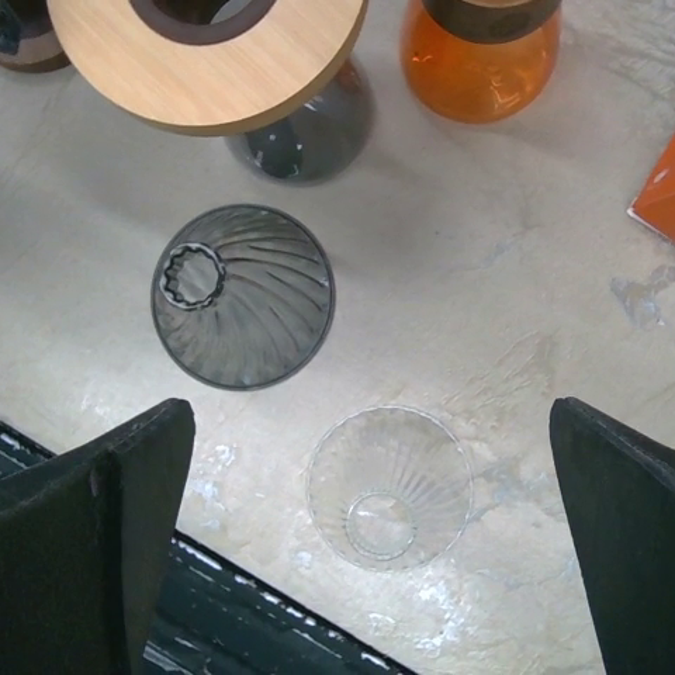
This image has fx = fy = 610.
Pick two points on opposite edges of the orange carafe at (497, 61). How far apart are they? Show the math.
Physical size ≈ 8.1 cm
Edges: (404, 61), (554, 61)
Apparent size = 554 − 404 = 150 px
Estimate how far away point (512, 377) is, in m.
0.347
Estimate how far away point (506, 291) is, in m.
0.349
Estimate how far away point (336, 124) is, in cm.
35.5
